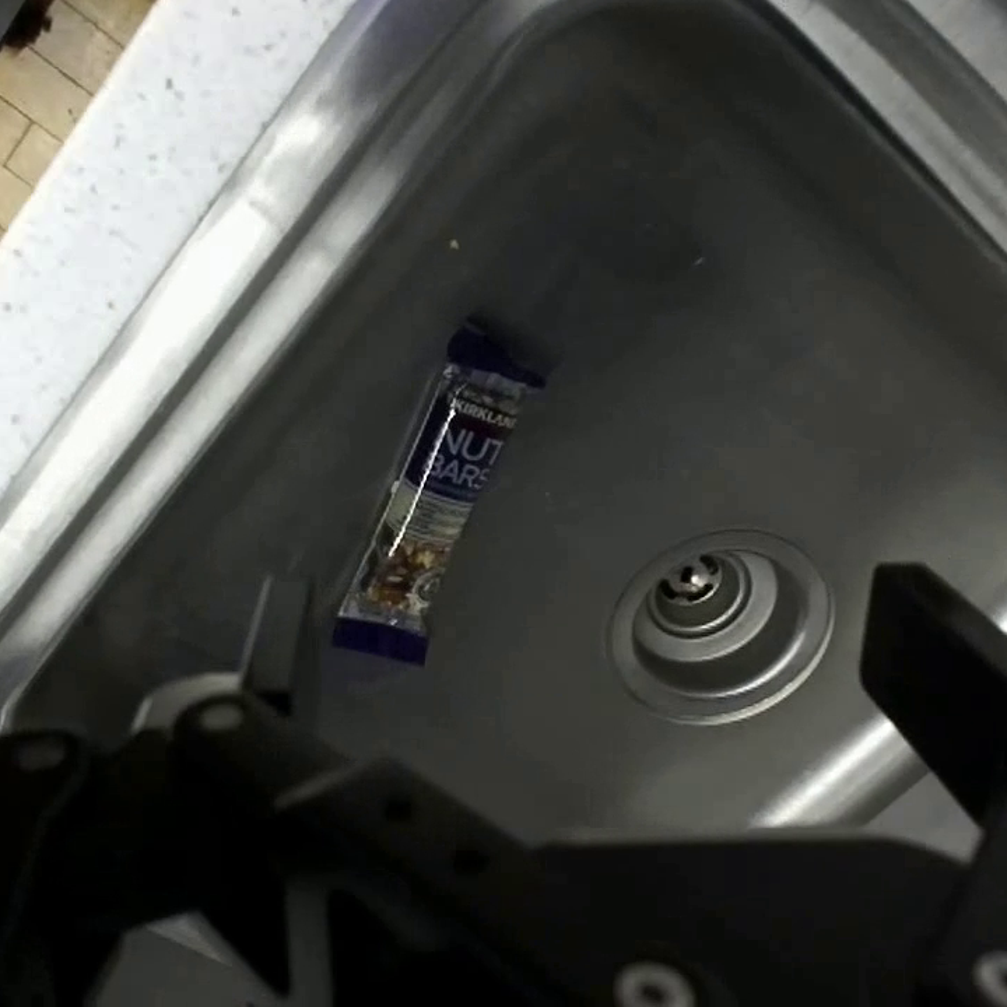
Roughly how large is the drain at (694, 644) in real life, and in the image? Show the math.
Actual size ≈ 11.1 cm
Endpoints: (628, 687), (814, 567)
Apparent size = √((814 − 628)² + (687 − 567)²) = 221 px
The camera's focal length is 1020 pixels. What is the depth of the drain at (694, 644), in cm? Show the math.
Distance = focal length × actual size / apparent size = 1020 × 11.1 / 221 = 51.2 cm
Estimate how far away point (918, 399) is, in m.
0.458
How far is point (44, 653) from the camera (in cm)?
34.2
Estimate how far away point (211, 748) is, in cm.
10.7
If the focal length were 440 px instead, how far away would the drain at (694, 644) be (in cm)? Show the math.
Distance = focal length × actual size / apparent size = 440 × 11.1 / 221 = 22.1 cm
